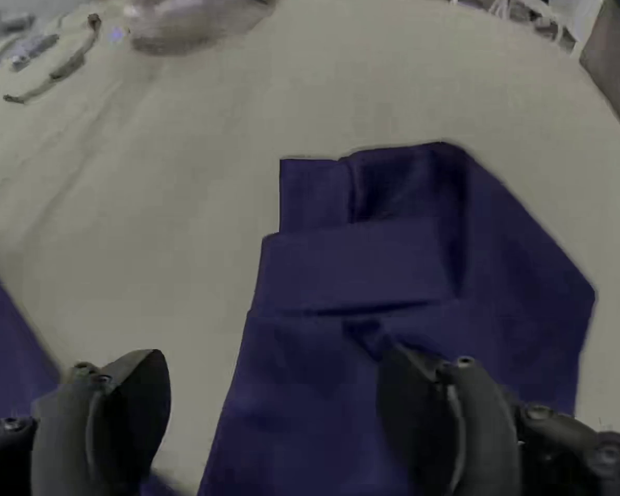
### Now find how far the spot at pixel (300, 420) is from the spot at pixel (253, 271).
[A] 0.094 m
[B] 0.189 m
A

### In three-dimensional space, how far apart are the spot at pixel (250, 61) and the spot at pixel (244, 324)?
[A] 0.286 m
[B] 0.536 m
A

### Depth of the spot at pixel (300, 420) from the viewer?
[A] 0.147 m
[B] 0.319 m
A

